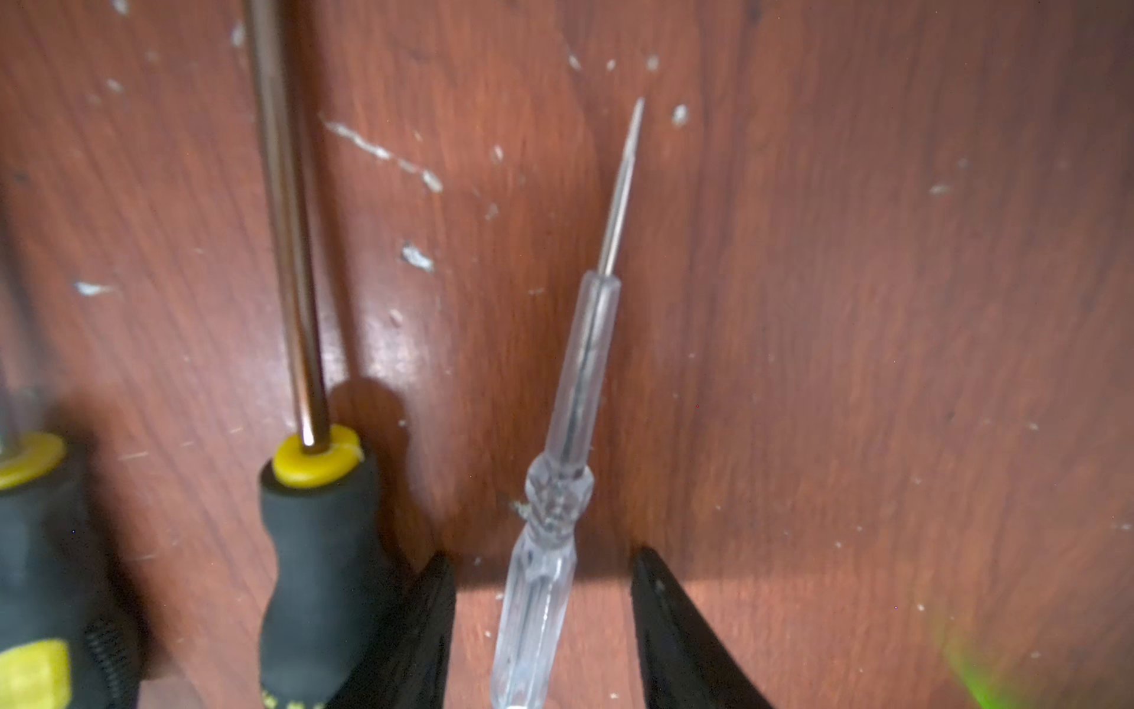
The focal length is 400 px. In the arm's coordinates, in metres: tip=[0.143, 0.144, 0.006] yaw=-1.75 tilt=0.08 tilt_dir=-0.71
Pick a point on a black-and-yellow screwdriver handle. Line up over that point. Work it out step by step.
Black-and-yellow screwdriver handle: pixel (319, 583)
Where the gripper would land: (555, 577)
Error right in the picture ≈ -0.043 m
Error up in the picture ≈ 0.021 m
Picture right, in the arm's axes = (cos(yaw), sin(yaw)) = (cos(-1.75), sin(-1.75)) = (-0.178, -0.984)
Picture up, in the arm's axes = (-sin(yaw), cos(yaw)) = (0.984, -0.178)
Move = error right × picture right + error up × picture up = -0.043 × (-0.178, -0.984) + 0.021 × (0.984, -0.178) = (0.028, 0.039) m
Goal = tip + move = (0.143, 0.144) + (0.028, 0.039) = (0.171, 0.183) m
Distance to move = √(0.028² + 0.039²) = 0.048 m
Lined up before moving (within 0.02 m)? 0.048 ≥ 0.02, so no
